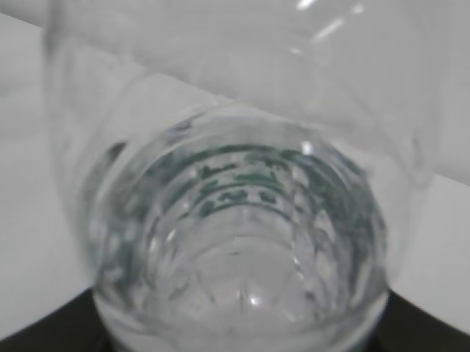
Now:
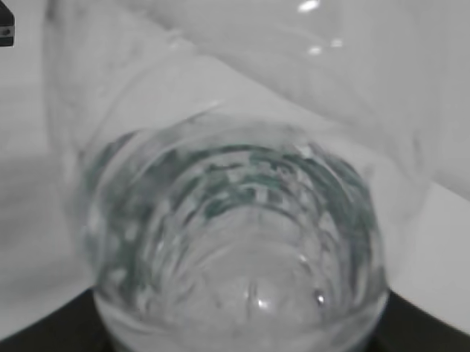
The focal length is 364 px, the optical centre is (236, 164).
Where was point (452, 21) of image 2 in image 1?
out of view
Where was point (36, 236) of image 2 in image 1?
out of view
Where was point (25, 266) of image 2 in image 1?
out of view
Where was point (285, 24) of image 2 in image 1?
out of view
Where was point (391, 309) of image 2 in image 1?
on the gripper
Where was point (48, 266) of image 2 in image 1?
out of view
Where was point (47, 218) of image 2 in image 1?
out of view
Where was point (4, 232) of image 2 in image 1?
out of view
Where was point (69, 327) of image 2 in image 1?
on the gripper
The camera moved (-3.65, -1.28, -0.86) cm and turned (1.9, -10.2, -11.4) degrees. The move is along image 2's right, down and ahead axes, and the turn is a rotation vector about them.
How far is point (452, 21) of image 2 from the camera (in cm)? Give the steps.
Match in image 1: out of view, so can't triangulate
Depth ≈ 35.5 cm
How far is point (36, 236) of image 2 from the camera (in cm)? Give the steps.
Match in image 1: out of view, so can't triangulate
Depth ≈ 24.5 cm
